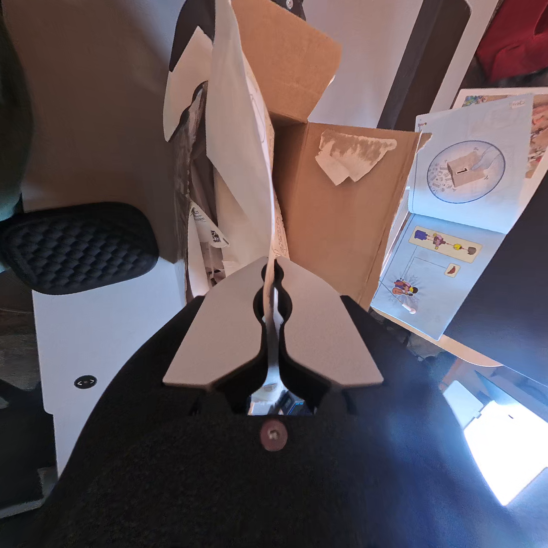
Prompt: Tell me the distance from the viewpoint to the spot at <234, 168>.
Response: 0.124m

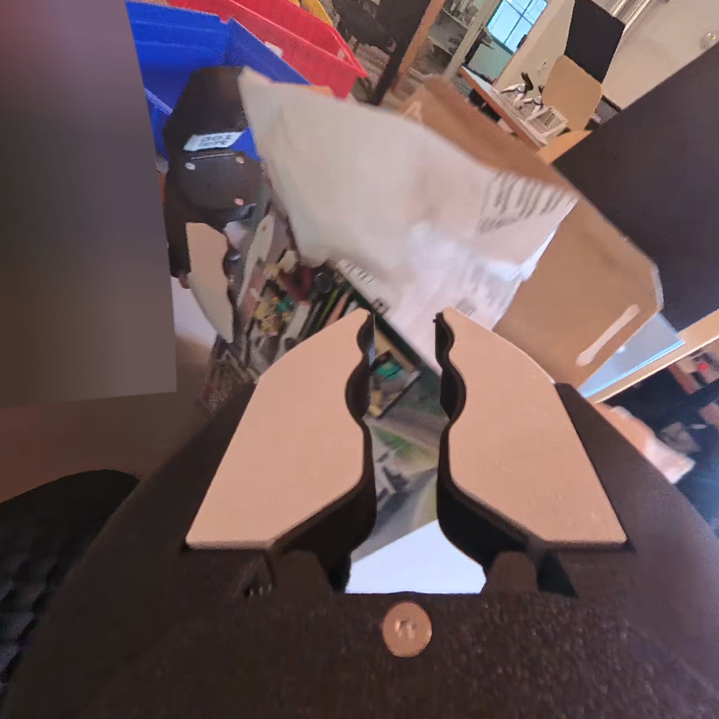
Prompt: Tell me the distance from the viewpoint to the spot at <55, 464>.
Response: 0.349m

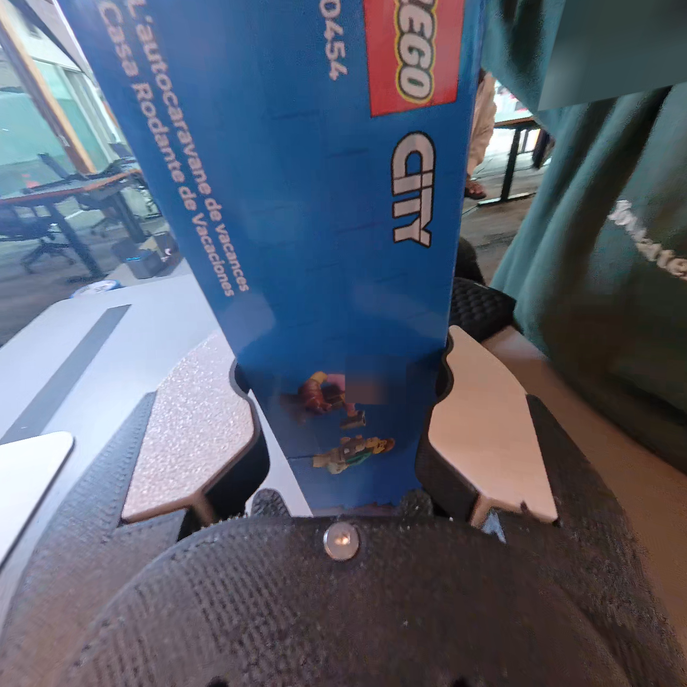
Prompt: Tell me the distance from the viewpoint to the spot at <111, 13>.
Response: 0.044m

